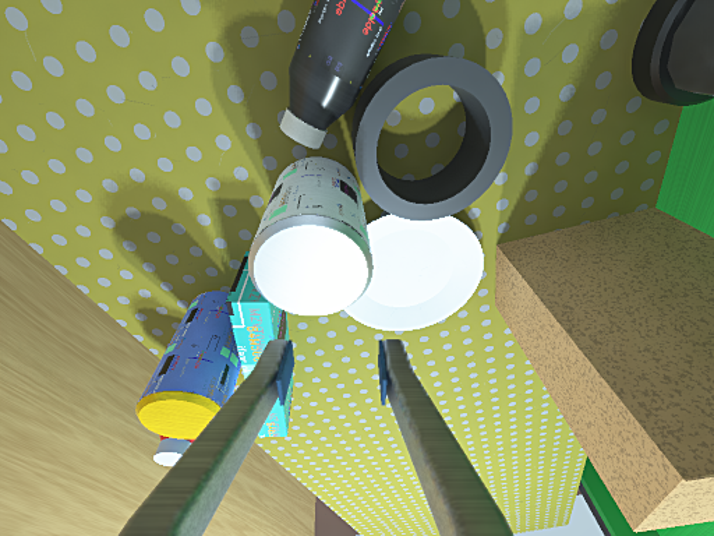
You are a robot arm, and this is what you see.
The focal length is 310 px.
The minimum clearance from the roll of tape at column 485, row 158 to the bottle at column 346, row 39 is 5 mm.
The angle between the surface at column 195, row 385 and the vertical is 0 degrees.
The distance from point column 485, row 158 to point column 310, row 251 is 137 mm.
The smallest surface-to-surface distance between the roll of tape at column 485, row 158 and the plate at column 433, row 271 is 6 mm.
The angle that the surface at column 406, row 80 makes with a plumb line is 89 degrees.
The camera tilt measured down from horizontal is 54 degrees.
